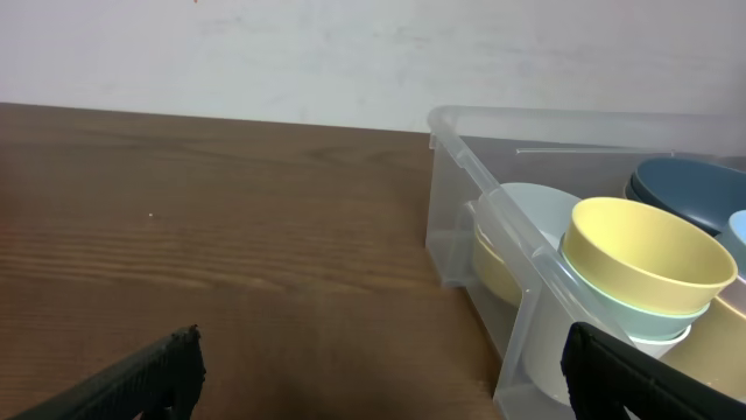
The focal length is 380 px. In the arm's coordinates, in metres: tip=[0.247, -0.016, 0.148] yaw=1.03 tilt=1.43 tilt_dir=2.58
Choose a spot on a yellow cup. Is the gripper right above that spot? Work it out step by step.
Yellow cup: pixel (647, 251)
Going straight down, the gripper lands: below the picture
Error right in the picture ≈ 0.166 m
Error up in the picture ≈ 0.109 m
Picture right, in the arm's axes = (cos(yaw), sin(yaw)) = (cos(1.03), sin(1.03)) = (0.515, 0.857)
Picture up, in the arm's axes = (-sin(yaw), cos(yaw)) = (-0.857, 0.515)
Move = error right * picture right + error up * picture up = 0.166 * (0.515, 0.857) + 0.109 * (-0.857, 0.515) = (-0.008, 0.198) m
Goal = tip + move = (0.247, -0.016) + (-0.008, 0.198) = (0.239, 0.182) m
Length of the move = sqrt((-0.008)^2 + 0.198^2) = 0.198 m
Lined up (within 0.02 m)? 0.198 >= 0.02, so no
